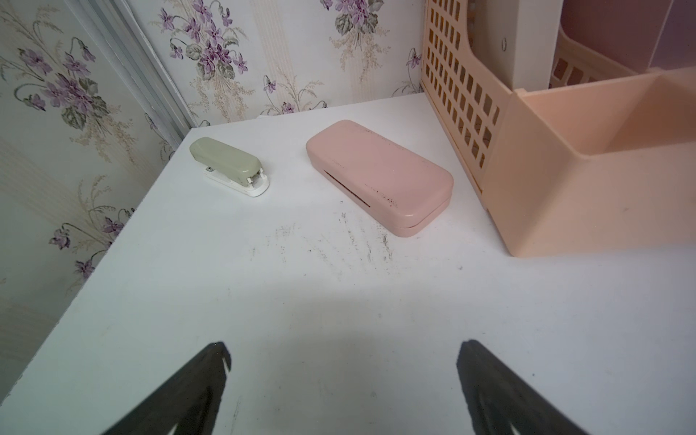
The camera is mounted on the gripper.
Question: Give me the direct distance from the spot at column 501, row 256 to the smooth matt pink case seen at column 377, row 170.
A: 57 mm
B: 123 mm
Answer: B

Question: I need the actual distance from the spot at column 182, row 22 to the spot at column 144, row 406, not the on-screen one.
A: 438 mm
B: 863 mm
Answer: A

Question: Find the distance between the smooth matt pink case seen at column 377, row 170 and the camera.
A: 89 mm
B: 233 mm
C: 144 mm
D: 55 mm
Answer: B

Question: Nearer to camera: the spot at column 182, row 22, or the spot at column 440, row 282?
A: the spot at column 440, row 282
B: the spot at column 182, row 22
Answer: A

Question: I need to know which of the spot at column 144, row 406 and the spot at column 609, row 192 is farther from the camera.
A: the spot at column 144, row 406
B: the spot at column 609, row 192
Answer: B

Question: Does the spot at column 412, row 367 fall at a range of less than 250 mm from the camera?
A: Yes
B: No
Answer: A

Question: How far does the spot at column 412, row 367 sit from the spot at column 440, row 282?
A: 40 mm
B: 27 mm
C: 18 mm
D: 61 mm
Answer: D

